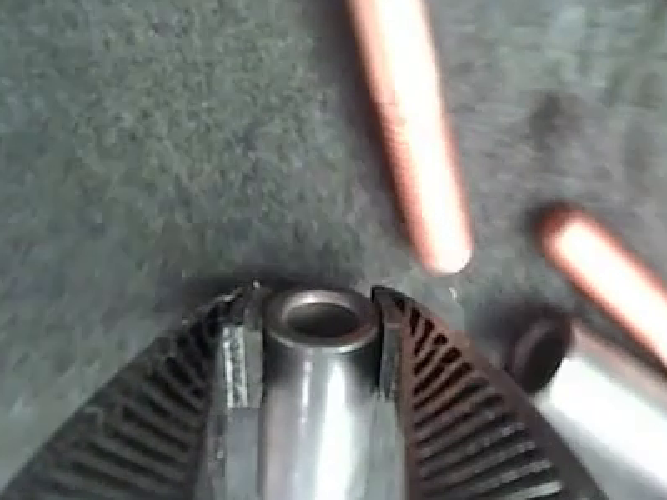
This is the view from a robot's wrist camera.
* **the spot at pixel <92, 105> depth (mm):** 115
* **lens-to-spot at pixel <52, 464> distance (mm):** 91
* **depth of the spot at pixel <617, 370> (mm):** 127
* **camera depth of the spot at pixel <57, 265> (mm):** 131
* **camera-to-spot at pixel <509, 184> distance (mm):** 121
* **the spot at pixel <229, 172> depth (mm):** 121
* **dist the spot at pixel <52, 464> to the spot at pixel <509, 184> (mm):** 77
